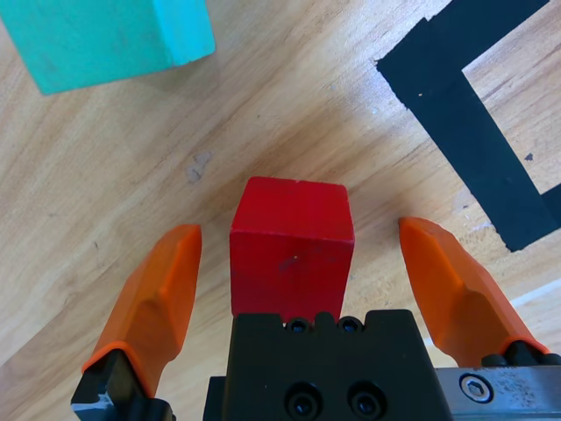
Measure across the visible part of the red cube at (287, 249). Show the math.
Physical size: about 3.8 cm
Endpoints: (230, 245), (352, 255)
Apparent size = sqrt((352 - 230)^2 + (255 - 245)^2) = 122 px
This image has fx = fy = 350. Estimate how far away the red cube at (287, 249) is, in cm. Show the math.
Distance from the camera = focal length * physical size / apparent size = 350 * 3.8 / 122 = 10.9 cm
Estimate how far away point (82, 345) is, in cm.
21.1
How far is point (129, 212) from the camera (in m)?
0.157
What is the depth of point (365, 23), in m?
0.111
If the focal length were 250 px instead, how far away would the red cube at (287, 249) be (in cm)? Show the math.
Distance from the camera = focal length * physical size / apparent size = 250 * 3.8 / 122 = 7.8 cm
